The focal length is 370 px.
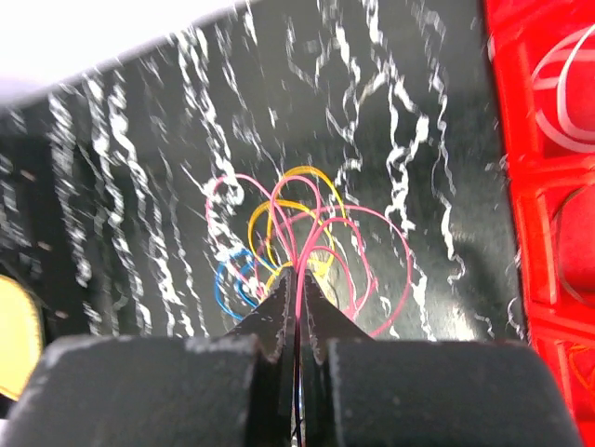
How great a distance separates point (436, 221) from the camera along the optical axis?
0.359 meters

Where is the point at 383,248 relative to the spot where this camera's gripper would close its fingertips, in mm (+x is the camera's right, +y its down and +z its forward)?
(88, 2, 231)

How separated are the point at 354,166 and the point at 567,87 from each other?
18.8cm

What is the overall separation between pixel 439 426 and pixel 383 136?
1.183 ft

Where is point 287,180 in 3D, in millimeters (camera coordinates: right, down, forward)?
(-15, -53, 408)

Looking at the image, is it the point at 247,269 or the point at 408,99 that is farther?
the point at 247,269

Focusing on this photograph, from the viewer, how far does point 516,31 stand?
277 mm

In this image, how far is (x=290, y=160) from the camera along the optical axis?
15.90 inches

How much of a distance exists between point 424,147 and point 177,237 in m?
0.318

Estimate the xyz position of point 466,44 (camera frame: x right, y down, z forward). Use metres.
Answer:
(0.151, -0.168, 0.330)

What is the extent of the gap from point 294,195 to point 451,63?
0.201m

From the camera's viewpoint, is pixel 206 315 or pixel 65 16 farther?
pixel 206 315

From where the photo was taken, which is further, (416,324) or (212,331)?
(212,331)

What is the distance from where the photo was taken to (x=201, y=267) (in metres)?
0.464

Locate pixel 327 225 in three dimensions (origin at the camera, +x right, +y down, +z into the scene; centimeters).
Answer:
(2.9, -0.2, 39.8)

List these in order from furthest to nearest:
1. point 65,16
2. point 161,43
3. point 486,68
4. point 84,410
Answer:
point 161,43, point 65,16, point 486,68, point 84,410

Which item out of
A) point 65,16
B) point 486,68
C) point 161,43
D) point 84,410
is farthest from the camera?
point 161,43

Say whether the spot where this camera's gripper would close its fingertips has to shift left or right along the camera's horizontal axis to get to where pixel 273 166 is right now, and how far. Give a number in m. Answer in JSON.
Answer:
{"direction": "left", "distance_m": 0.029}

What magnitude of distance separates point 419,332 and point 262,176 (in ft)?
0.790

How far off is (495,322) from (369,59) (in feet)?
0.941

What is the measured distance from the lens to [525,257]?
1.001 feet

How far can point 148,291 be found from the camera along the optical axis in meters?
0.501

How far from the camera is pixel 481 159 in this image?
33.8cm

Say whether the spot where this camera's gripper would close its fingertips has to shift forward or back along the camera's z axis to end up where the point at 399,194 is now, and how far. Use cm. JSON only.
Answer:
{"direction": "forward", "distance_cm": 21.9}

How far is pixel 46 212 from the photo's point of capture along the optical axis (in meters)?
0.491

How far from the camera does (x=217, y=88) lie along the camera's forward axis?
1.392ft

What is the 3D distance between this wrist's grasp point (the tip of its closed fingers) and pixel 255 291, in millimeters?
303
